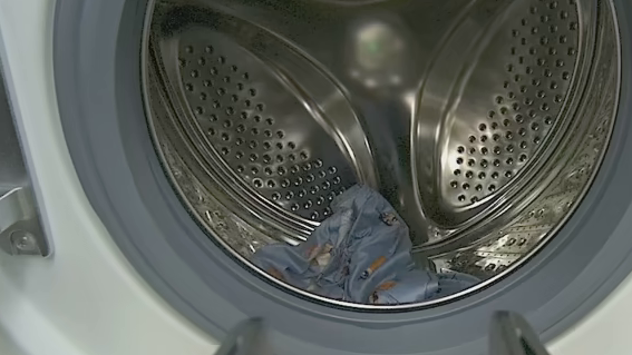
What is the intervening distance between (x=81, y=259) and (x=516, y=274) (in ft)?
0.838

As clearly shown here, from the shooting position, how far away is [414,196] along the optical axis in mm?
624

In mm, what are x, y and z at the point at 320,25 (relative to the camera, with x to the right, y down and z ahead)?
(6, -150, 571)

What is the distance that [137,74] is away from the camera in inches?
11.32

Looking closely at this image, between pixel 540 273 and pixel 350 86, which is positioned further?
pixel 350 86

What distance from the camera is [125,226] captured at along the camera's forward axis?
0.989 feet

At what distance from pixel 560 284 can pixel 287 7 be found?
0.386 metres

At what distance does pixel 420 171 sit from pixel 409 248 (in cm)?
9.0

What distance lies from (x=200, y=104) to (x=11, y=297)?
0.334 metres

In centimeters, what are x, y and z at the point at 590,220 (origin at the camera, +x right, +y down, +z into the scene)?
(16.1, 2.5, 30.6)

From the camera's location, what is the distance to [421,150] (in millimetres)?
605

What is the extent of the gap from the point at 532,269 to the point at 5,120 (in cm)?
29.6

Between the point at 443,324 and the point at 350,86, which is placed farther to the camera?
the point at 350,86

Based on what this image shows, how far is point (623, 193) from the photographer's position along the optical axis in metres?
0.288

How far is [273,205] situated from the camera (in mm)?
634

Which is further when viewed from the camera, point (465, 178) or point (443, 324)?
point (465, 178)

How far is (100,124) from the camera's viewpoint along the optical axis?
0.924ft

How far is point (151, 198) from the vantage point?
307mm

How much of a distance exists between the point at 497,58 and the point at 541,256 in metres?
0.290

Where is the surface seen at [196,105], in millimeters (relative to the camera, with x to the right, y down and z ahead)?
(-123, -74, 614)

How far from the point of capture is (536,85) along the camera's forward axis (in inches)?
22.43
